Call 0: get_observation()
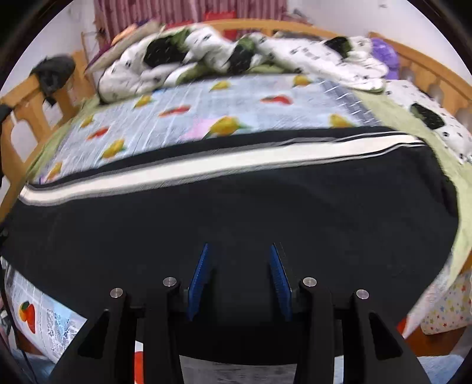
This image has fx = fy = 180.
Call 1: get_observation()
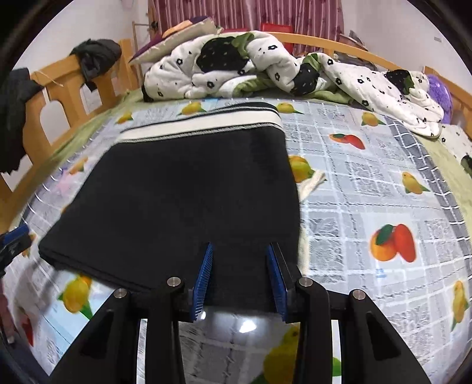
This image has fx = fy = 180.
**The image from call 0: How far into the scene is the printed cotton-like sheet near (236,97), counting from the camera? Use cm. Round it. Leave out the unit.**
39

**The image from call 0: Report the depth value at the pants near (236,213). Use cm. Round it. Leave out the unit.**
18

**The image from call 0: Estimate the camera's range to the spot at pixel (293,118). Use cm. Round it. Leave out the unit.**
32

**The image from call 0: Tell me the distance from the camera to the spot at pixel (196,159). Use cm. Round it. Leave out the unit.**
23

